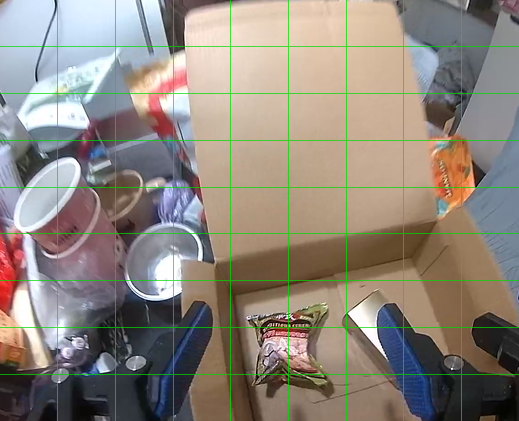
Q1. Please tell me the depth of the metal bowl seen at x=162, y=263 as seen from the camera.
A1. 33.9 centimeters.

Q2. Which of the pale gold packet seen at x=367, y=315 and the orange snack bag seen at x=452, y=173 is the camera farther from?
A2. The orange snack bag.

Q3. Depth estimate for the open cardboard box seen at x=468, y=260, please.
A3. 21.0 centimeters.

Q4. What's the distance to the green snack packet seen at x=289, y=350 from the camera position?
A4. 22.3 centimeters.

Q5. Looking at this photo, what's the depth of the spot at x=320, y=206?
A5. 24.7 centimeters.

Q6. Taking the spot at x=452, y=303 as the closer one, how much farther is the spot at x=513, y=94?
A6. 63.5 centimeters.

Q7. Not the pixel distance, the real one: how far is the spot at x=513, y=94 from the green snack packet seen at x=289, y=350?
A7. 153.7 centimeters.

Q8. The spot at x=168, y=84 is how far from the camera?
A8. 23.6 centimeters.

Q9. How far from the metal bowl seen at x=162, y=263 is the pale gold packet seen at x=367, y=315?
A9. 24.8 centimeters.

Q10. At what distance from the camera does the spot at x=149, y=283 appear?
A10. 31.9 centimeters.

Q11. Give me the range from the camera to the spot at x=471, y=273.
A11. 20.6 centimeters.

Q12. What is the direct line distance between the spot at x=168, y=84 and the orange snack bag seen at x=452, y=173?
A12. 128.9 centimeters.

